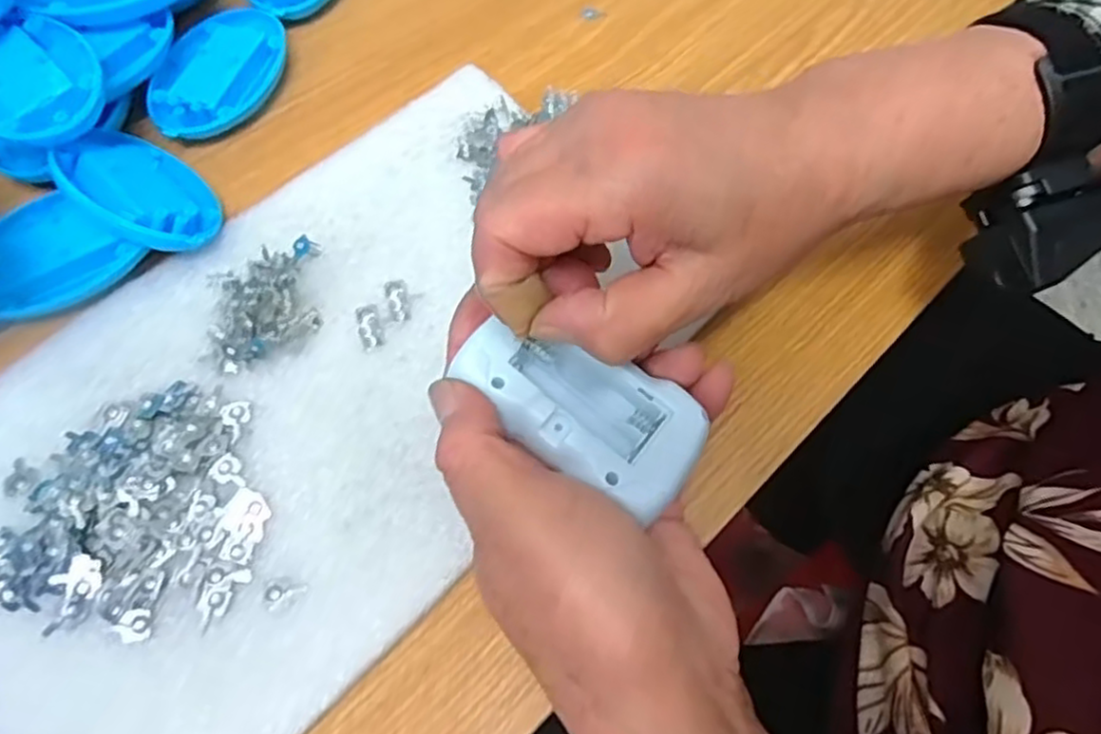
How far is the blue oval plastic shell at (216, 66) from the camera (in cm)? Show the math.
Edge pixels: (151, 78), (282, 77)
Actual size ≈ 6.6 cm
Size in the image = √((282 − 151)² + (78 − 77)²) = 131 px
Focal length ≈ 710 px
Depth = focal length × actual size / size in the image = 710 × 6.6 / 131 = 35.8 cm
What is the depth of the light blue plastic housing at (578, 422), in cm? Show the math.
Edge pixels: (469, 336), (690, 474)
Actual size ≈ 8.8 cm
Size in the image = √((690 − 469)² + (474 − 336)²) = 261 px
Depth = focal length × actual size / size in the image = 710 × 8.8 / 261 = 23.9 cm
